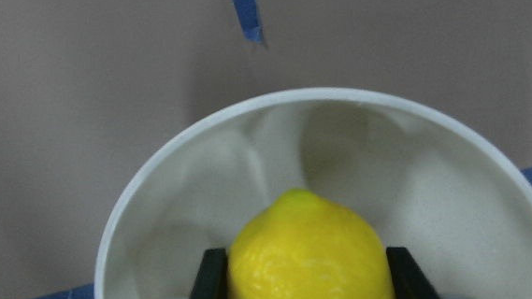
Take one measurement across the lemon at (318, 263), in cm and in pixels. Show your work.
Real size: about 5.0 cm
Opposite edges: (229, 263), (387, 263)
Apparent size = 387 - 229 = 158 px
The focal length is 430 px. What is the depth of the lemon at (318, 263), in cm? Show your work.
Distance = focal length * real size / apparent size = 430 * 5.0 / 158 = 13.6 cm
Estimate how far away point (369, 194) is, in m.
0.205
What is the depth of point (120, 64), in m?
0.197
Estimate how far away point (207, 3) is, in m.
0.188
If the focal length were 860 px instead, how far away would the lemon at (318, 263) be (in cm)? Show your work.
Distance = focal length * real size / apparent size = 860 * 5.0 / 158 = 27.2 cm
